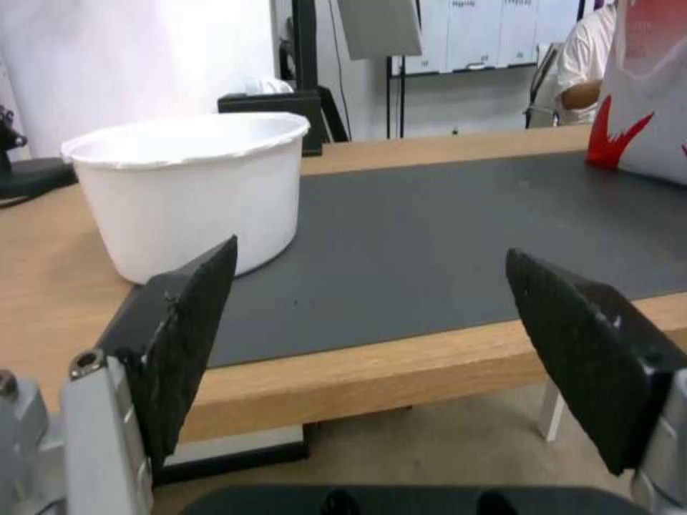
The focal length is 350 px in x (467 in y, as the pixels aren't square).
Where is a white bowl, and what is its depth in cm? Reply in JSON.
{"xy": [172, 187], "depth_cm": 25.9}
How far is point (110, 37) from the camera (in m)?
0.72
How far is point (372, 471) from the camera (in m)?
1.10
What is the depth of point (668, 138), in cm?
44.4
